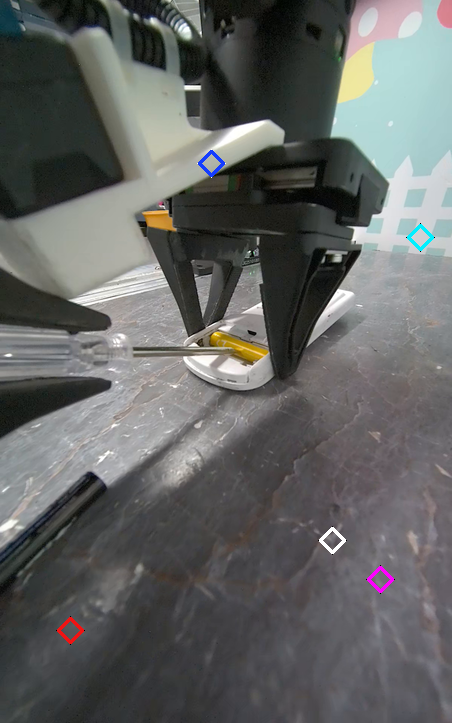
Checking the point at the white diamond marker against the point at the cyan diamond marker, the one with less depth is the point at the white diamond marker.
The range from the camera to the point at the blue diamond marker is 7.7 centimetres.
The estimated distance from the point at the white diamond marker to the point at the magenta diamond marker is 1.4 centimetres.
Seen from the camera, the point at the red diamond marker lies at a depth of 6.5 centimetres.
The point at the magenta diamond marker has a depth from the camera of 7.1 centimetres.
